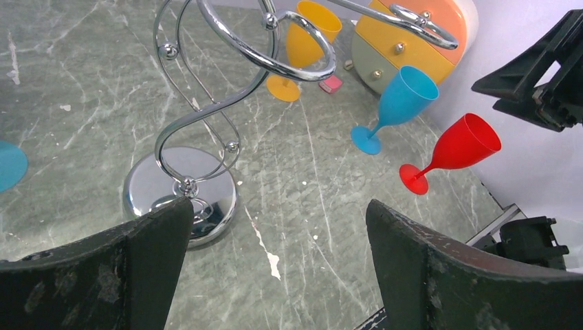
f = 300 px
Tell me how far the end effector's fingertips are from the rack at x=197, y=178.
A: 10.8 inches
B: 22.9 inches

A

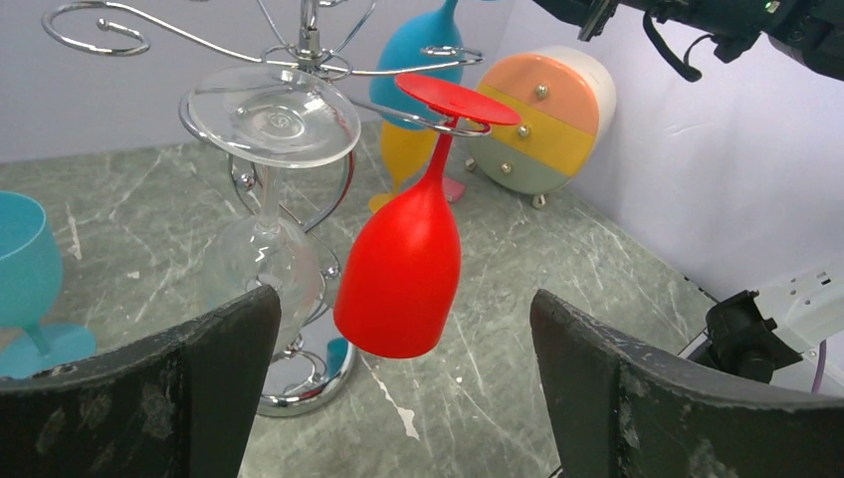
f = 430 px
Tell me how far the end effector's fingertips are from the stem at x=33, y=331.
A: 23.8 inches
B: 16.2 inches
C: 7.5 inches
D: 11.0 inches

B

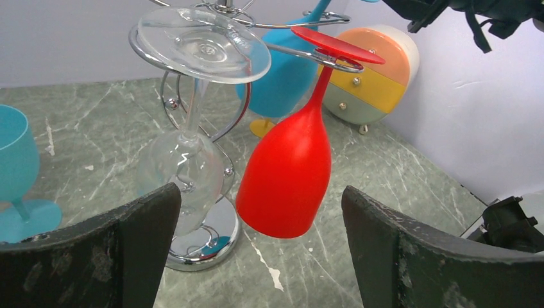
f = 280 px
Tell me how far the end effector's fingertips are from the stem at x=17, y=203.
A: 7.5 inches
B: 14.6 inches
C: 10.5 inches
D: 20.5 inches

B

